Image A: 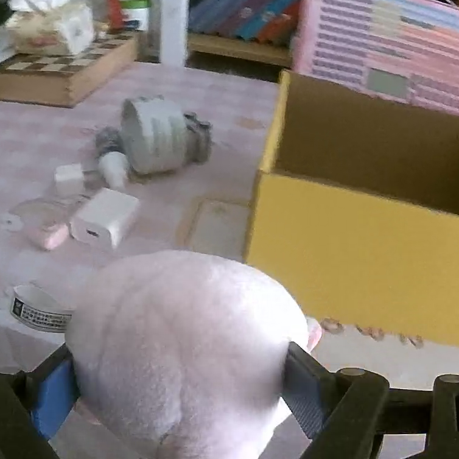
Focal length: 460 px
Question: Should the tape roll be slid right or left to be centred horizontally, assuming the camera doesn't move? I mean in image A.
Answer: right

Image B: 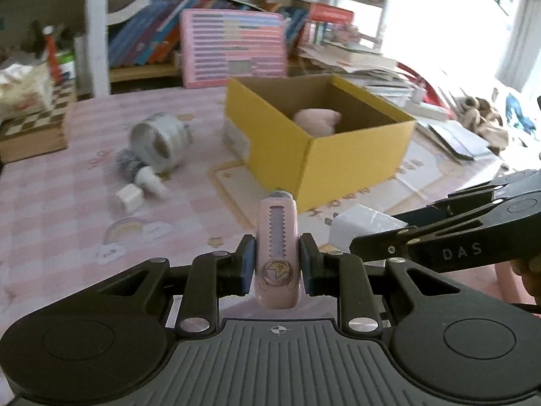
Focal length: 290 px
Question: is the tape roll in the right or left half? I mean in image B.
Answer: left

